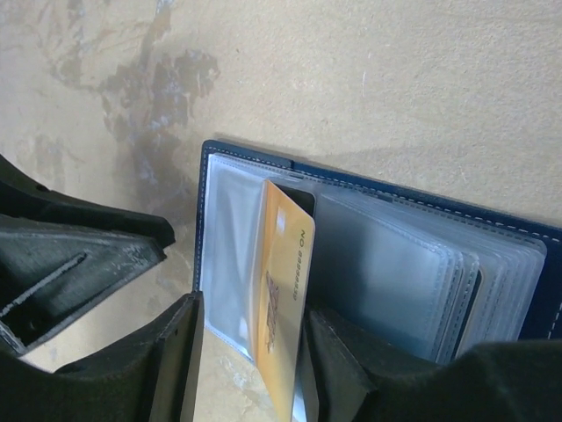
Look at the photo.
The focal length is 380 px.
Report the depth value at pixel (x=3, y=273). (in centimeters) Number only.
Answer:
17.3
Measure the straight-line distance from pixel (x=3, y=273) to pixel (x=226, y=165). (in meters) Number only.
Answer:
0.120
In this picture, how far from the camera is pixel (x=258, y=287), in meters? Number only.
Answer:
0.162
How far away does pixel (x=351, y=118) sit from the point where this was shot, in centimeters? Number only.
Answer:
14.8
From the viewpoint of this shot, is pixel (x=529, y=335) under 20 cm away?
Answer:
yes
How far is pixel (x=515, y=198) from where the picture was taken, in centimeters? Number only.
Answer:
11.7
